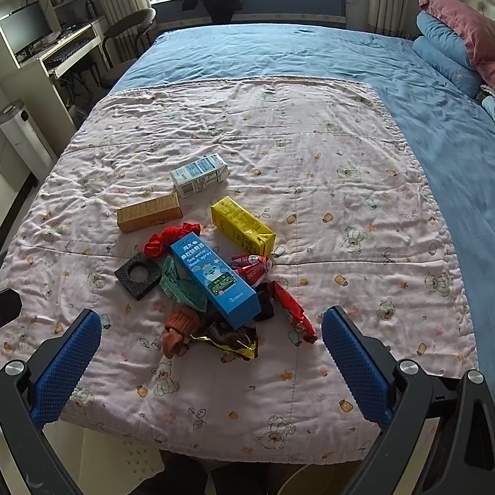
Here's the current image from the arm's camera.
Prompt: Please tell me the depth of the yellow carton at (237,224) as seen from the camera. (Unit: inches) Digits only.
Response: 17.8

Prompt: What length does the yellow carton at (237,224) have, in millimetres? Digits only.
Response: 127

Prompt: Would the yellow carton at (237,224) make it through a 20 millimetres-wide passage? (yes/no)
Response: no

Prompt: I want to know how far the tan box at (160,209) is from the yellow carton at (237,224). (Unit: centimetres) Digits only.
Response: 15.3

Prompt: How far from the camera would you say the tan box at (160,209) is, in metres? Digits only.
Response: 0.511

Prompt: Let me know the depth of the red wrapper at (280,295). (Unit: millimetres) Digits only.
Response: 386

